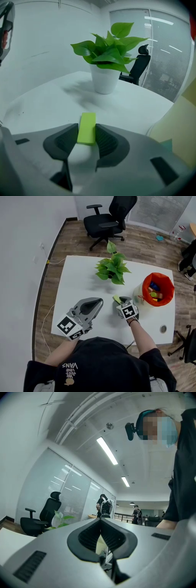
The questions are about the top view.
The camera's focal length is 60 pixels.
closer to camera: pixel (133, 111) or the flat lime-green toy block at (88, 118)?
the flat lime-green toy block at (88, 118)

So how far away from us is pixel (107, 54) in this picture? Roughly is fine.
92 mm

Which one is closer up, pixel (82, 126) or pixel (119, 82)?
pixel (82, 126)

how far is it pixel (126, 123) to the flat lime-green toy block at (88, 118)
Roughly is fine.
85 mm

distance from camera to pixel (75, 111)? Roughly is fine.
138 mm

